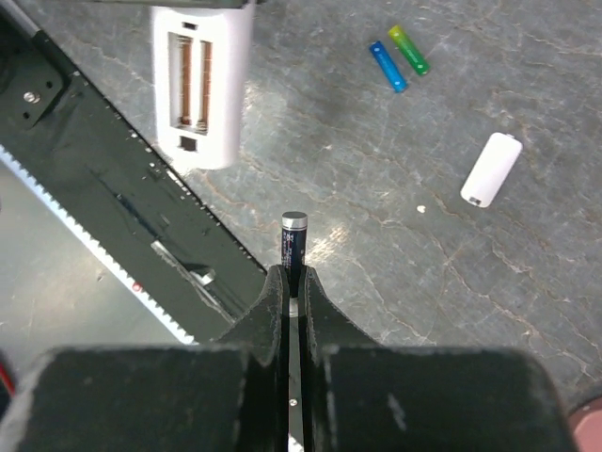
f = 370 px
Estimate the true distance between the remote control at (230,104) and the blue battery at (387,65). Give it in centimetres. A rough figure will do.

17 cm

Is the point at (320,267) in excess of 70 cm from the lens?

No

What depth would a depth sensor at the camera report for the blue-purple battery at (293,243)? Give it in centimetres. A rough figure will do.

14 cm

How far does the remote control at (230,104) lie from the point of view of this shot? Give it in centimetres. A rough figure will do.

18 cm

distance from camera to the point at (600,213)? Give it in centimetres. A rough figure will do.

31 cm

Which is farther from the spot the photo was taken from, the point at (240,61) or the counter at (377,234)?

The counter at (377,234)

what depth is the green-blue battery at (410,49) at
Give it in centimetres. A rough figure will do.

29 cm

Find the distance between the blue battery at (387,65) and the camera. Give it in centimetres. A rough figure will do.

29 cm

